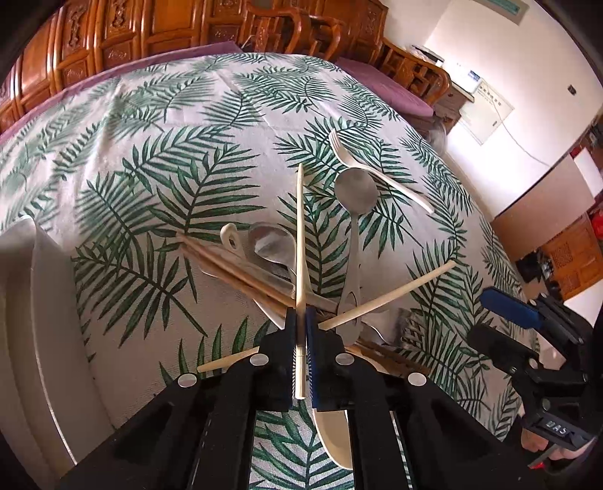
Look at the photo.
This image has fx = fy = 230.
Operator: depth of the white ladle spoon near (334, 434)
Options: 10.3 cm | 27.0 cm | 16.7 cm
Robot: 10.3 cm
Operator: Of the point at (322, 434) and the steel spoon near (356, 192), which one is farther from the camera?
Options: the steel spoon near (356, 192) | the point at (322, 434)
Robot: the steel spoon near (356, 192)
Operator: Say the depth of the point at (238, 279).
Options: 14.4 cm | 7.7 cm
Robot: 14.4 cm
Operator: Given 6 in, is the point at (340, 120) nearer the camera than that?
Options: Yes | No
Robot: No
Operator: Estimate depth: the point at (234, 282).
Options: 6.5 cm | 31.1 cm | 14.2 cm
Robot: 14.2 cm
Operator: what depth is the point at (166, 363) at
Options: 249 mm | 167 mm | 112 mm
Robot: 112 mm
